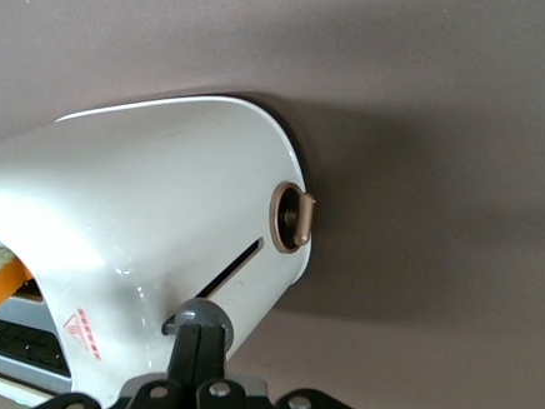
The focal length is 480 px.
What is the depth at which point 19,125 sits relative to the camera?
1.352 feet

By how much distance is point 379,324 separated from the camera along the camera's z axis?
1.056 feet

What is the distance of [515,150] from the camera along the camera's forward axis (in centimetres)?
24.4

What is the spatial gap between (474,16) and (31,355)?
280mm

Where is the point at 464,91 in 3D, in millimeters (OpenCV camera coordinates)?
(95, -56, 243)

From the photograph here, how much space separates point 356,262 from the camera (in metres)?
0.310

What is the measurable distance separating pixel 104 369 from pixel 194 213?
7.3 centimetres

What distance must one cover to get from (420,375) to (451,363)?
0.024m

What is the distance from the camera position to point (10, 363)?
0.246m

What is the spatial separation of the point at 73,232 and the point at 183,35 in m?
0.174

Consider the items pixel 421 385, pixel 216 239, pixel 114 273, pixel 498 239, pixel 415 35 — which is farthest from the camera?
pixel 421 385

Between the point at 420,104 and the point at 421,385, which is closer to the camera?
the point at 420,104

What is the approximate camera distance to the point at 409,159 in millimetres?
269

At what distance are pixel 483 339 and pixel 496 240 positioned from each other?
6.5 centimetres

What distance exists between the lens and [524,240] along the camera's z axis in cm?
26.0

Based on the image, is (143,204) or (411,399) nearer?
(143,204)

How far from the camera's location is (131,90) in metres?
0.337

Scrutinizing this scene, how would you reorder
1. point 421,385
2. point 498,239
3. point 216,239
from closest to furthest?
point 216,239
point 498,239
point 421,385

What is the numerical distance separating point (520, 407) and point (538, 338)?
0.167ft

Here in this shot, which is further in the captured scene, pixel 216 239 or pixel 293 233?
pixel 293 233

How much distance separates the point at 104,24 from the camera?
32.6 cm

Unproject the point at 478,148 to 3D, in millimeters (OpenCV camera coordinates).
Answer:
(104, -29, 251)

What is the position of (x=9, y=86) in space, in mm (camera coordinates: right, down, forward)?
(-230, -103, 398)
